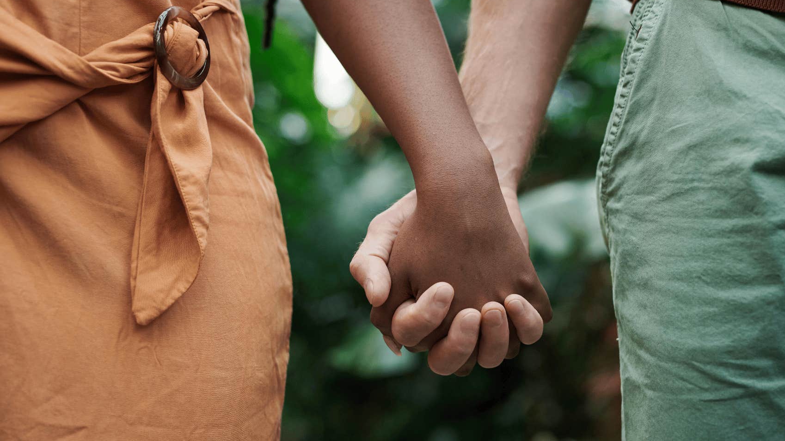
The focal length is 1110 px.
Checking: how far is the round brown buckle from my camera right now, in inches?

30.2 inches

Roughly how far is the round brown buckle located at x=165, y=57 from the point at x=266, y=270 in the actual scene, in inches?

6.8 inches

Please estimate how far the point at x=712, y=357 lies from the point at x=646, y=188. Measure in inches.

5.2 inches

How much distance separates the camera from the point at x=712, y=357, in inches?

30.4 inches

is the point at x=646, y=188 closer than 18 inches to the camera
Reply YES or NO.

NO

